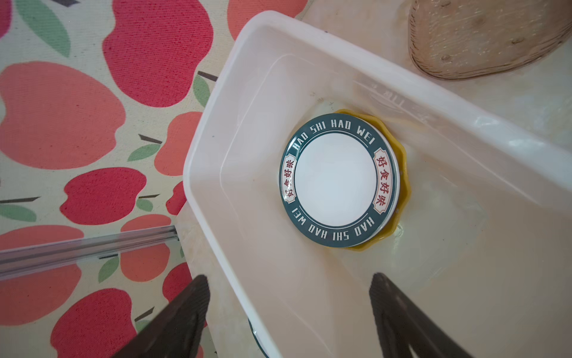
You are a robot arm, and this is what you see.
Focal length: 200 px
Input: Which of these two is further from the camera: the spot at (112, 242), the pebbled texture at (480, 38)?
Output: That's the spot at (112, 242).
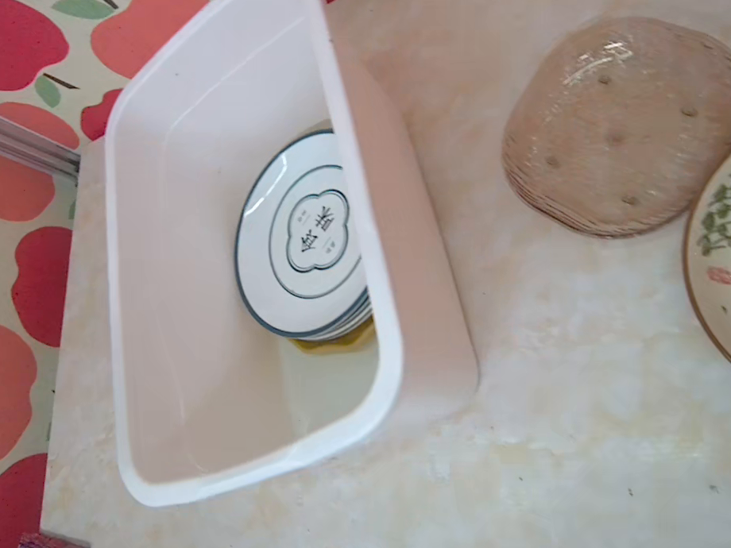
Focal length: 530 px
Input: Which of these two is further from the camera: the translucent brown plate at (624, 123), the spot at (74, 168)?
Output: That's the spot at (74, 168).
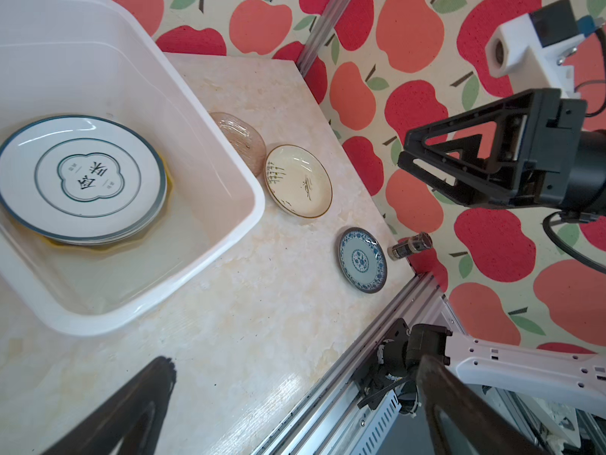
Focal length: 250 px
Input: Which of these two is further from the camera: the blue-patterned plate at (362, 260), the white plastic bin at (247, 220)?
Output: That's the blue-patterned plate.
